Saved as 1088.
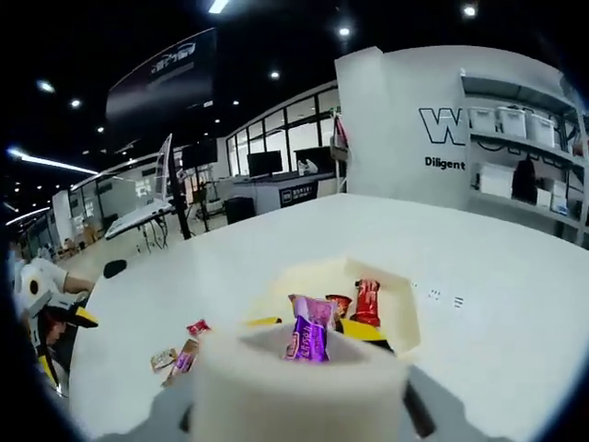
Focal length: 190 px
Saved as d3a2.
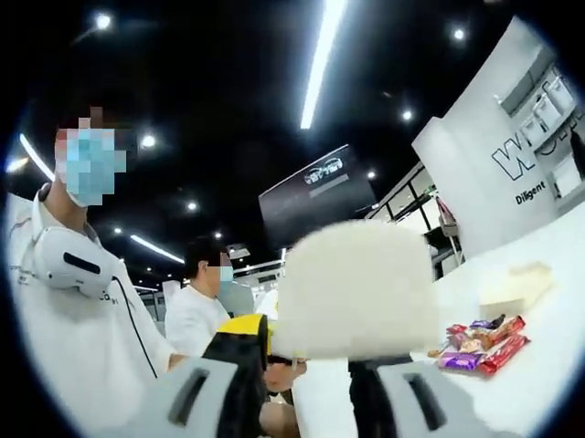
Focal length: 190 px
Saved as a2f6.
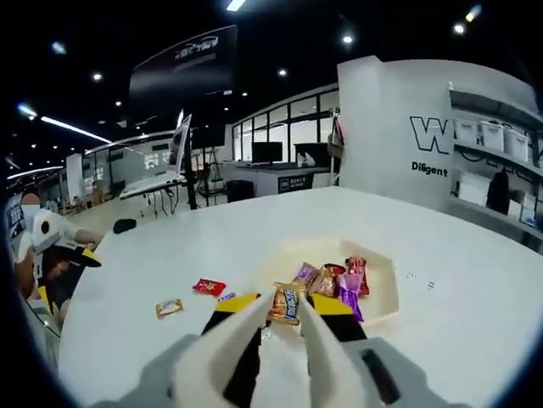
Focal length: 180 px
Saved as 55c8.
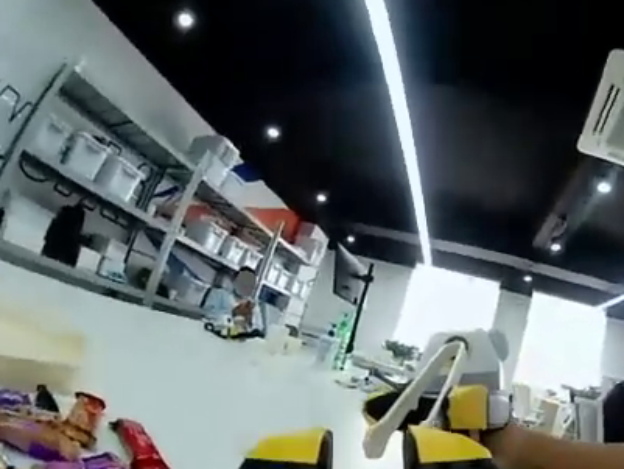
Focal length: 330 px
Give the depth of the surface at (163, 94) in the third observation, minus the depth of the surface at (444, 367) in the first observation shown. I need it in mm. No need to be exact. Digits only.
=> 2479
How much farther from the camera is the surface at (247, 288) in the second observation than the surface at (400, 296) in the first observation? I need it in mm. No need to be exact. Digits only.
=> 5431
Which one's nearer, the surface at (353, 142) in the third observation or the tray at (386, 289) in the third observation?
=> tray at (386, 289) in the third observation
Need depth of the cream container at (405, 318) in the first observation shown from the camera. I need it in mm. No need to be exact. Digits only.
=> 191
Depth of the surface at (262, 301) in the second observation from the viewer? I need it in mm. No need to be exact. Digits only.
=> 257
